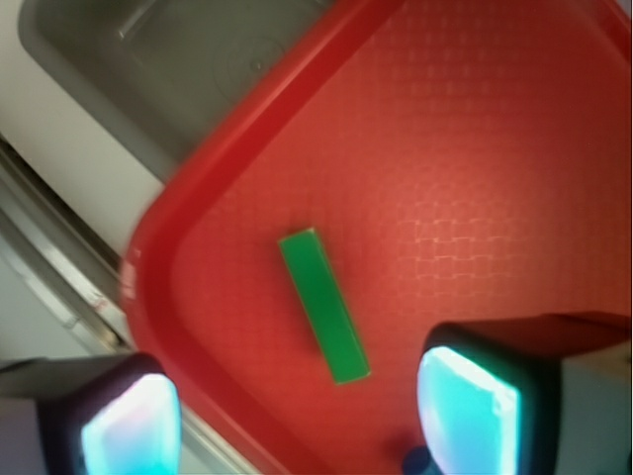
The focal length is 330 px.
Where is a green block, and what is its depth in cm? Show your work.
Position in the image: (302, 247)
Edge pixels: (308, 313), (344, 299)
Span in pixels = sqrt((344 - 308)^2 + (313 - 299)^2) = 39 px
True span: about 1.6 cm
Distance = focal length * true span / span in pixels = 330 * 1.6 / 39 = 13.5 cm
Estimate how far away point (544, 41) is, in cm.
14.9
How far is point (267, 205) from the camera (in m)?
0.159
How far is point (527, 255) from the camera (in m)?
0.155
